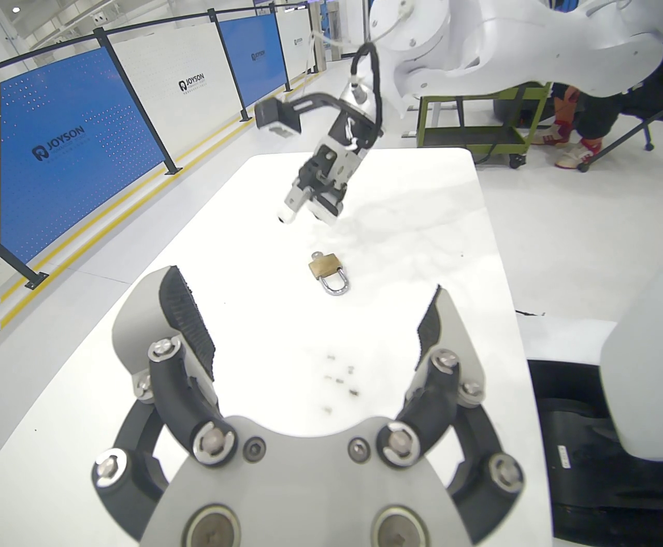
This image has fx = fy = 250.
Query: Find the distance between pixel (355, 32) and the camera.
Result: about 400.7 cm
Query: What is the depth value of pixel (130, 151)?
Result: about 189.8 cm
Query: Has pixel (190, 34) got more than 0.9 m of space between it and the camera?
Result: yes
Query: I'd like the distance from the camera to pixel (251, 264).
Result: about 42.0 cm
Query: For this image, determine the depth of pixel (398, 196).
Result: about 48.7 cm
